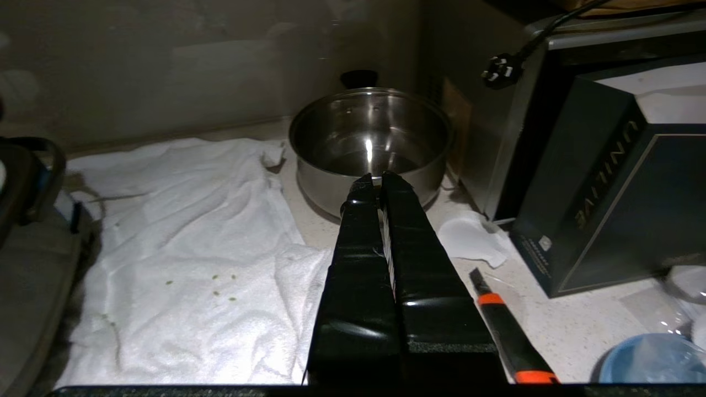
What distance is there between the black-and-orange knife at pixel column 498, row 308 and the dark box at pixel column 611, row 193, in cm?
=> 18.9
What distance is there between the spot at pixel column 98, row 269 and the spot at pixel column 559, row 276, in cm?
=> 61.6
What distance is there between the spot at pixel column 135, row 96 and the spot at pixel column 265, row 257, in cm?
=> 40.9
